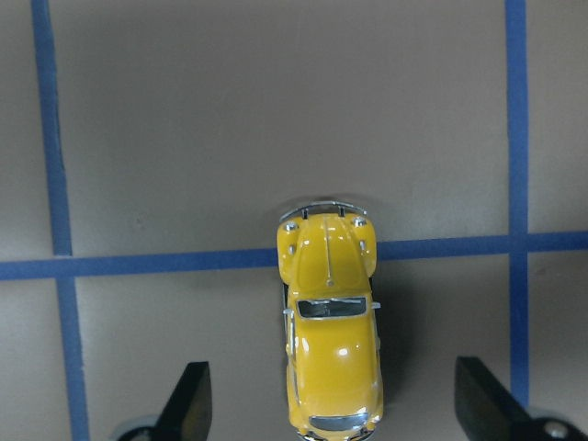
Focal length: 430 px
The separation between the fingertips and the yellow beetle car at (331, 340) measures 28 millimetres.
